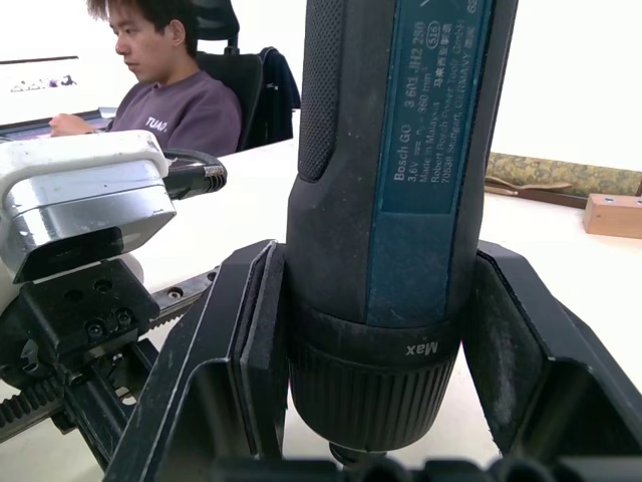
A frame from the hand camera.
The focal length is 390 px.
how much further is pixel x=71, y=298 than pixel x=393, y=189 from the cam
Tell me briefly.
The depth of pixel x=71, y=298 exceeds that of pixel x=393, y=189 by 57 millimetres.
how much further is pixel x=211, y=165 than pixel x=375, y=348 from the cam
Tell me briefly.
The depth of pixel x=211, y=165 exceeds that of pixel x=375, y=348 by 69 millimetres.
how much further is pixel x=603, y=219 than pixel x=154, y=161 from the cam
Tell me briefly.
The depth of pixel x=603, y=219 exceeds that of pixel x=154, y=161 by 259 millimetres.
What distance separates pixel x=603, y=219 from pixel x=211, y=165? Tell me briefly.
Going straight from pixel x=603, y=219 to pixel x=211, y=165 covers 383 millimetres.
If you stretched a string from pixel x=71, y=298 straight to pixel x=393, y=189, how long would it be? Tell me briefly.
Straight-line distance, pixel x=71, y=298 to pixel x=393, y=189: 108 millimetres.
